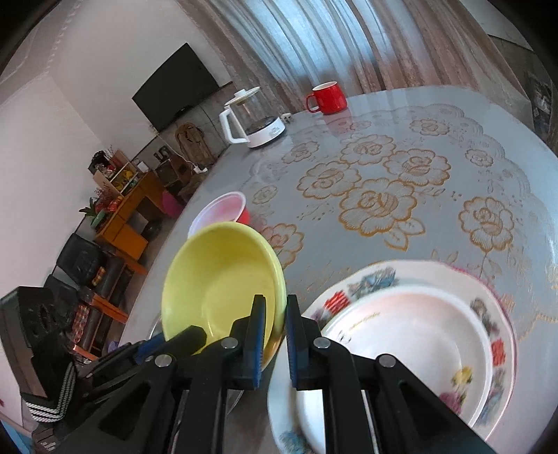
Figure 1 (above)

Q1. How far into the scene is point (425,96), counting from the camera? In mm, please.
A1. 382

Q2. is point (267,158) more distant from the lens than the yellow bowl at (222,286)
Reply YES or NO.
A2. YES

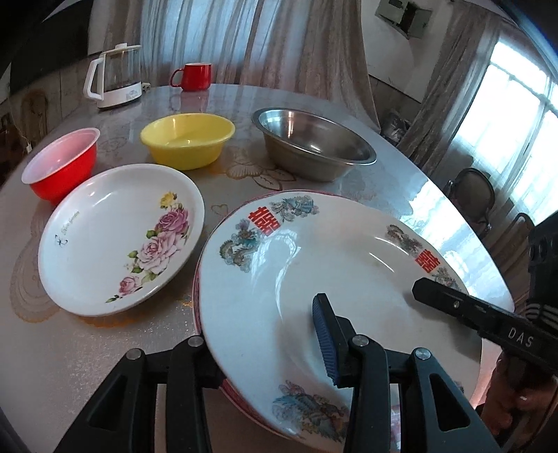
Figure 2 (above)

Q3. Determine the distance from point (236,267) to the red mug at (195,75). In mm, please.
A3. 613

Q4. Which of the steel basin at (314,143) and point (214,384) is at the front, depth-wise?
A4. point (214,384)

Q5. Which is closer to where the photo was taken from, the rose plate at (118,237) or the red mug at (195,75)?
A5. rose plate

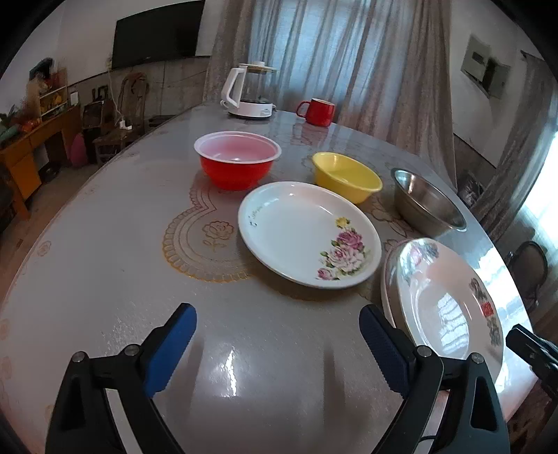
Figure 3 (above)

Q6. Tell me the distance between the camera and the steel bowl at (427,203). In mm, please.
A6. 347

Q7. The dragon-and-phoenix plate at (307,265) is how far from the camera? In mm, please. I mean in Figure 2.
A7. 151

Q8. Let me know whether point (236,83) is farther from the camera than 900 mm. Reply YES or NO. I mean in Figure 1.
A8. YES

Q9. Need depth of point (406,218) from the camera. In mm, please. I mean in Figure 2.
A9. 273

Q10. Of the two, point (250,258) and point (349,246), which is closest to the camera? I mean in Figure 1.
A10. point (250,258)

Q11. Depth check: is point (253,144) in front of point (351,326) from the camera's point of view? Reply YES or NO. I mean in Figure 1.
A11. NO

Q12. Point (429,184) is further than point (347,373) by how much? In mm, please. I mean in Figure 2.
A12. 351

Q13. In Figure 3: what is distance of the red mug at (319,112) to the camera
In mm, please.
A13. 585

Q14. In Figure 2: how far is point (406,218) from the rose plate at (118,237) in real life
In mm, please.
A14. 349

